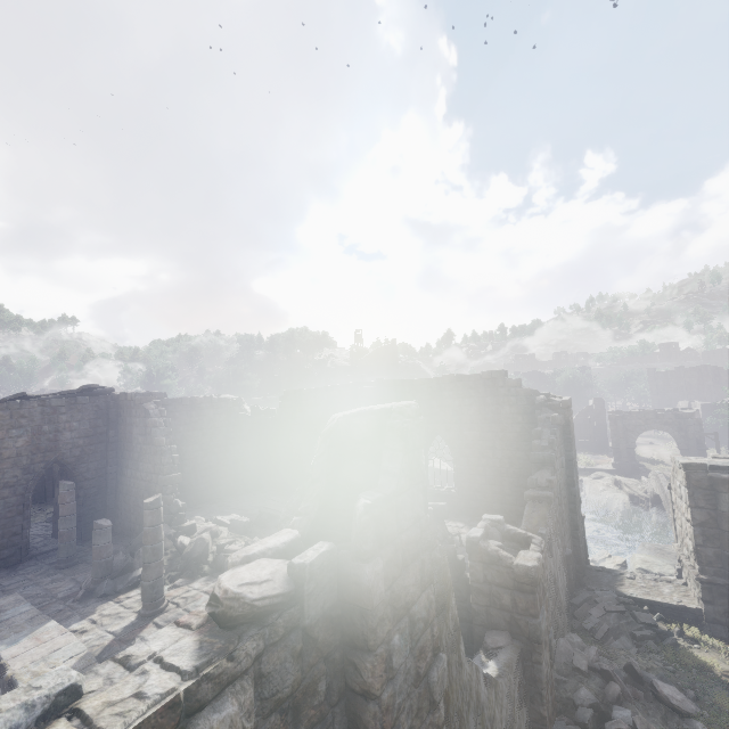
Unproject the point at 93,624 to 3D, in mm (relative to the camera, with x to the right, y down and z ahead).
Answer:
(-7764, 7470, 10461)

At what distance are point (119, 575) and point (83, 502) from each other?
660 cm

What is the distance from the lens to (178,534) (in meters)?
15.0

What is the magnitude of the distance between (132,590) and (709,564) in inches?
764

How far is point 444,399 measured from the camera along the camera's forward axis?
1891cm

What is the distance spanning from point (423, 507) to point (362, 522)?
3.77 feet

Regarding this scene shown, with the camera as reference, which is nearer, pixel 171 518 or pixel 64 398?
pixel 171 518

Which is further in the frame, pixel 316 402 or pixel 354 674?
pixel 316 402

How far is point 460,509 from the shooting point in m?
18.2

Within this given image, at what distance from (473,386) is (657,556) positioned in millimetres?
16184

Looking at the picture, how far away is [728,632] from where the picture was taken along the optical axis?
11.8m

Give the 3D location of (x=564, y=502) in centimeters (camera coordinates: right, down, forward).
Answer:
(794, 550, 1448)

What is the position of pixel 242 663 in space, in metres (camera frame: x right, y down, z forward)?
(-0.77, 1.88, 2.29)

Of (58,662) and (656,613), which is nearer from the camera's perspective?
(58,662)

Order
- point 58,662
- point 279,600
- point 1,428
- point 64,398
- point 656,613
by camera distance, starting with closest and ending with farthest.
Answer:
point 279,600 → point 58,662 → point 656,613 → point 1,428 → point 64,398

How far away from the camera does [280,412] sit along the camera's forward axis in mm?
25719

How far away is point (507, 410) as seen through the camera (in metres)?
17.2

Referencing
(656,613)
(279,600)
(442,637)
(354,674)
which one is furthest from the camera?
(656,613)

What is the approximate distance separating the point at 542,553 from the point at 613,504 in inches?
1221

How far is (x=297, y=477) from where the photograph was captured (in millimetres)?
24578

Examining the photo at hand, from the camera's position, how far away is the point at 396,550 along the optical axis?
3.42 metres

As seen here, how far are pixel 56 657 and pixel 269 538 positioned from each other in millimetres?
9934

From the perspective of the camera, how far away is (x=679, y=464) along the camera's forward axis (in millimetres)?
12914
